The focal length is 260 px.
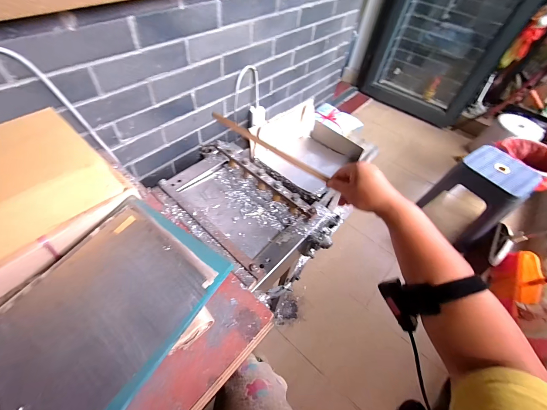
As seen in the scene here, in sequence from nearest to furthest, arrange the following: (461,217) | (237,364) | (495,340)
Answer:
(495,340), (237,364), (461,217)

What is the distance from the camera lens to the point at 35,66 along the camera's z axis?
42.3cm

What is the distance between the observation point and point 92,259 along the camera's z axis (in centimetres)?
38.2

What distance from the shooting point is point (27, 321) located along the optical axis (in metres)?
0.341

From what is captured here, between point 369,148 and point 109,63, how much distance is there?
1189 millimetres

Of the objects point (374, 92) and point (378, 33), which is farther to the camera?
point (374, 92)

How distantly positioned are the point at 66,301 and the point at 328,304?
0.828m

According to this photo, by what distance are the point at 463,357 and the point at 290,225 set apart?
1.051 ft

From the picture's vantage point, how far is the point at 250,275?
17.34 inches

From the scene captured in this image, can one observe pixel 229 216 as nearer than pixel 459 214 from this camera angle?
Yes

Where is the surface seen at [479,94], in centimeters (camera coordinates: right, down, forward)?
(135.7, -73.2, 171.7)

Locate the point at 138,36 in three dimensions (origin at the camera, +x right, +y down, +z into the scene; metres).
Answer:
(-0.282, -0.353, 0.522)

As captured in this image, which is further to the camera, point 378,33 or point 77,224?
point 378,33

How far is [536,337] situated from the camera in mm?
929

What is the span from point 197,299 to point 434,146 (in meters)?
1.757

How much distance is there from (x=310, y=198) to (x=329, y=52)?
86.1 centimetres

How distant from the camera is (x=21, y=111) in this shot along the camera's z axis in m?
0.457

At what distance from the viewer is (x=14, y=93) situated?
17.07 inches

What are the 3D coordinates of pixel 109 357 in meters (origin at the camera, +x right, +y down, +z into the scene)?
(-0.205, 0.189, 0.316)

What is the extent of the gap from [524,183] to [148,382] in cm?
138.6

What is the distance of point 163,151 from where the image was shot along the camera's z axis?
2.484ft

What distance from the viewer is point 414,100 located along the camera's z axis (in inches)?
72.43

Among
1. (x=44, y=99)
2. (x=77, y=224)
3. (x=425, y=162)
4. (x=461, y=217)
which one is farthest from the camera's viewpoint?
(x=425, y=162)
